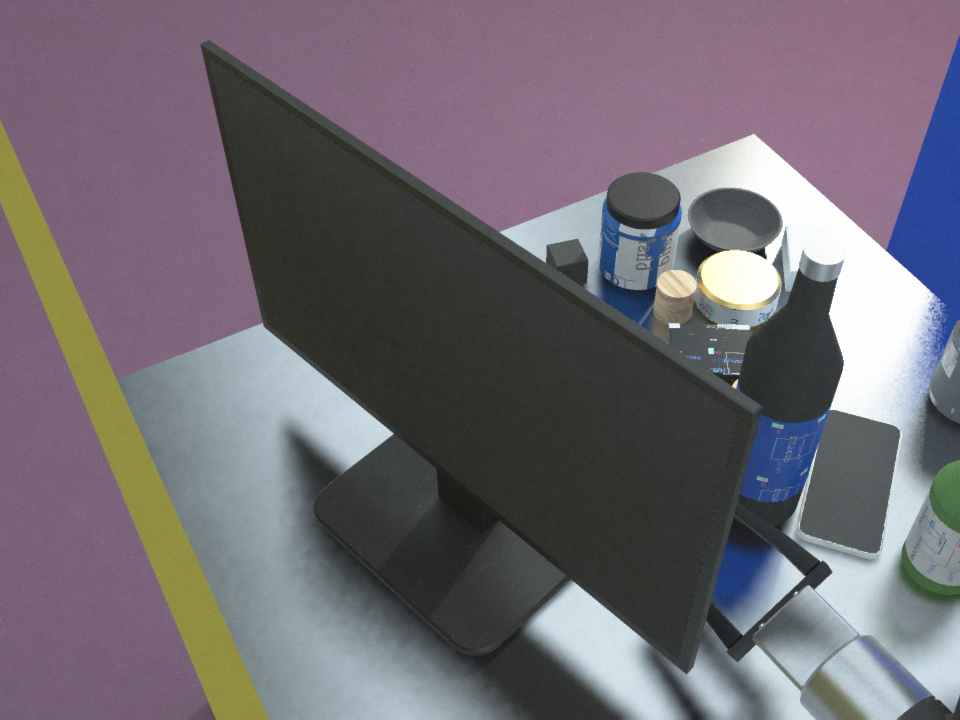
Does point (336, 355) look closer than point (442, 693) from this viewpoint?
No

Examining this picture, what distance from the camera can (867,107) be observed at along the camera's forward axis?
2573mm

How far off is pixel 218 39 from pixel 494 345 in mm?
2201

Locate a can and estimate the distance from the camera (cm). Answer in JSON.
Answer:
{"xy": [737, 288], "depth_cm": 118.3}

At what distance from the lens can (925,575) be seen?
0.987m

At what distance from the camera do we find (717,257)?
121.3cm

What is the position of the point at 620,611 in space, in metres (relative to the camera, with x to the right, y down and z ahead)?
(0.106, 0.190, 0.890)

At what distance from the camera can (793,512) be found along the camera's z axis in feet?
3.430

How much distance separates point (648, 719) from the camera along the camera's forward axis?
924 mm

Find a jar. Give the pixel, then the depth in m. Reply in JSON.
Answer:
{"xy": [639, 230], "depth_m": 1.168}

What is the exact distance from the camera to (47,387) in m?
2.081

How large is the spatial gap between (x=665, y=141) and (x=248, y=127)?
173.7 centimetres

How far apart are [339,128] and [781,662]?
48.9 centimetres

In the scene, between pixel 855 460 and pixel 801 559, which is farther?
pixel 855 460

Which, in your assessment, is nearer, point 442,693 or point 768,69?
point 442,693

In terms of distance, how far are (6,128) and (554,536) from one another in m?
2.089

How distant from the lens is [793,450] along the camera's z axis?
95.4 centimetres

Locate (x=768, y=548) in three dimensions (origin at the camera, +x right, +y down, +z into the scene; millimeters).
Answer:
(251, 164, 1025)

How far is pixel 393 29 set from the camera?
2794 mm
